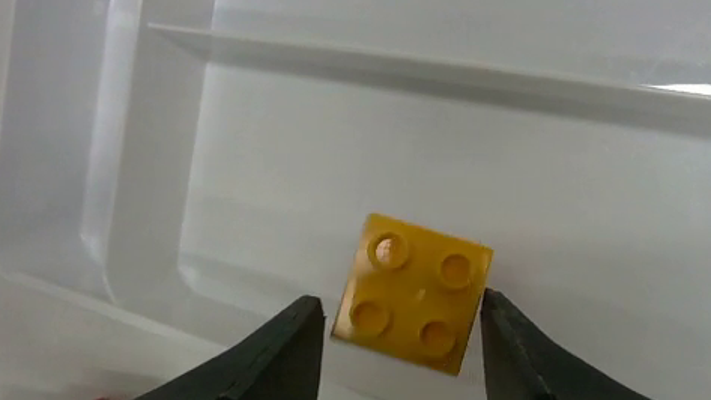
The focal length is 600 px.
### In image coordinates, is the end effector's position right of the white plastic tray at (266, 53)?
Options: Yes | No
Yes

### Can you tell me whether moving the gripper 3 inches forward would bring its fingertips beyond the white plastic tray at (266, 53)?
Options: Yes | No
No

